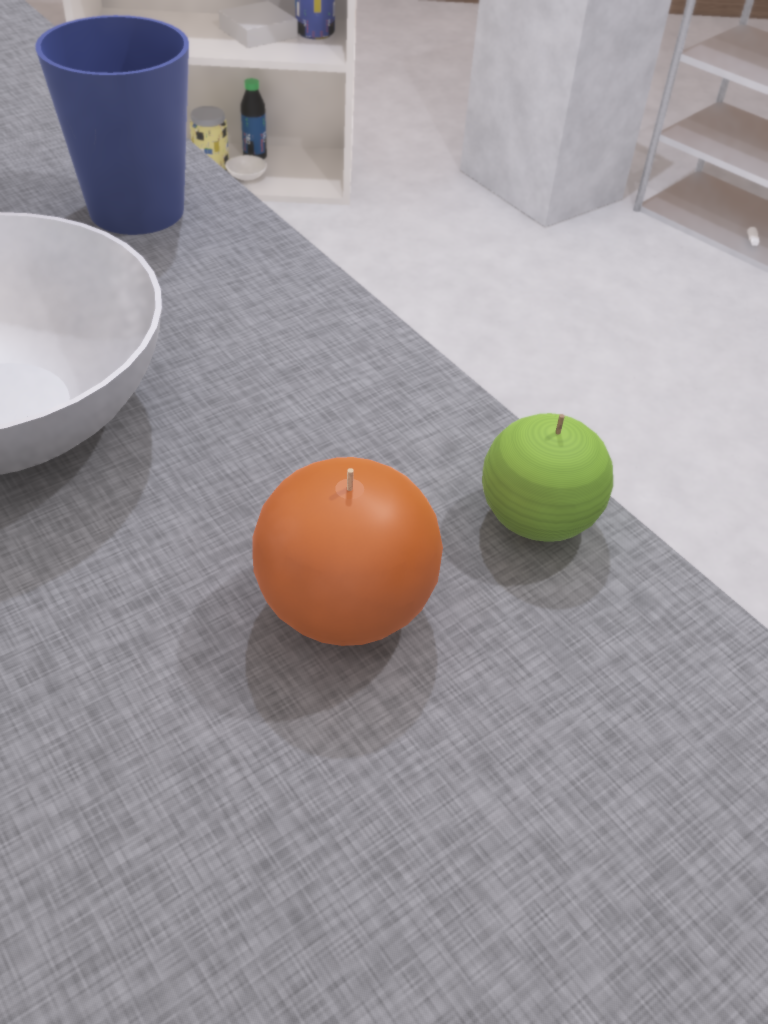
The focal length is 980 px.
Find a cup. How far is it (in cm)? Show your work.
Location: (122, 115)
Edges: (60, 125), (186, 125)
Apparent size = 186 - 60 = 126 px
True size ≈ 7.6 cm
Distance = focal length · true size / apparent size = 980 · 7.6 / 126 = 59.1 cm
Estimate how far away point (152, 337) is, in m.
0.47
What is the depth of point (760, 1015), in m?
0.34
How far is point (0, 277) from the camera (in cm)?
55.4
